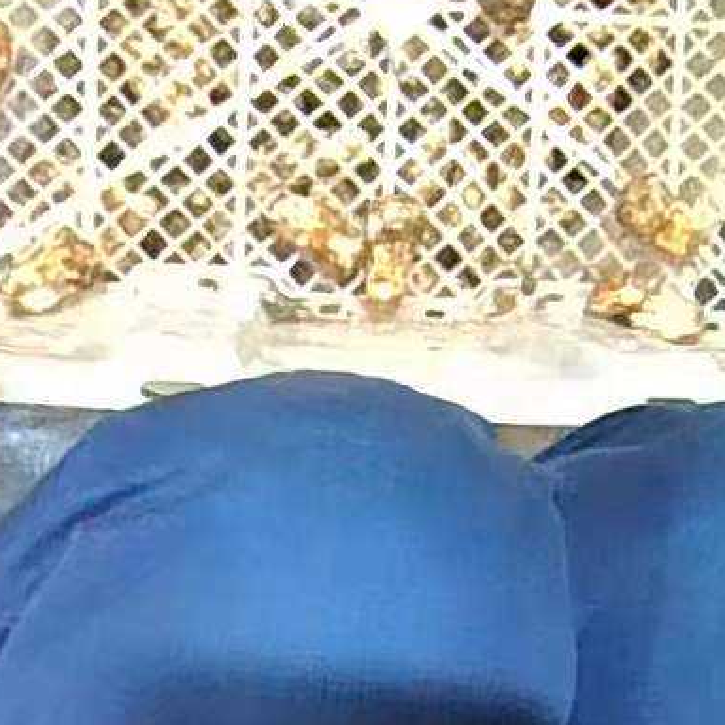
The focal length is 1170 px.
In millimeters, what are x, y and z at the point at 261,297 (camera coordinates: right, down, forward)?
(-46, -29, 537)

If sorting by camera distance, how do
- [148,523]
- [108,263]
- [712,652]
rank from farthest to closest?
1. [108,263]
2. [712,652]
3. [148,523]

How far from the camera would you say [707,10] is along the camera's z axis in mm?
552

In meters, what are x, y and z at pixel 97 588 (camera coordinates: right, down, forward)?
(-0.059, 0.050, 0.258)

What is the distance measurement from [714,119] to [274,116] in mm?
205

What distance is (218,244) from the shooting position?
53.5 centimetres

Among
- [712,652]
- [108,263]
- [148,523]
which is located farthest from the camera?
[108,263]

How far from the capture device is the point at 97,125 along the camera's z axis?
52.7cm

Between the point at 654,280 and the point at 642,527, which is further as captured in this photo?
the point at 654,280

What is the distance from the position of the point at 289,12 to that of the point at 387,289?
13.3 centimetres

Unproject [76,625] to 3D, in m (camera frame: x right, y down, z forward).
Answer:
(-0.064, 0.059, 0.260)

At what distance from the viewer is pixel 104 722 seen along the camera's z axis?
0.810 ft

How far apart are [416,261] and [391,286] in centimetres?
2.0

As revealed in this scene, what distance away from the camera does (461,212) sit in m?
0.541

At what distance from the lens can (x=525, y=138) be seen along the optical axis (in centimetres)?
54.4

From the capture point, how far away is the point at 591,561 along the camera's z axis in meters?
0.300

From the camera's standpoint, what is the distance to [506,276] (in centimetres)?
54.6

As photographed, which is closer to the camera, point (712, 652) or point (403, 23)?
point (712, 652)

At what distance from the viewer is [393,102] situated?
0.542 metres

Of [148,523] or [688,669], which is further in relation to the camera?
[688,669]

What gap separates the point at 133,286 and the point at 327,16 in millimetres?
150

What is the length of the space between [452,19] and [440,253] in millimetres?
107
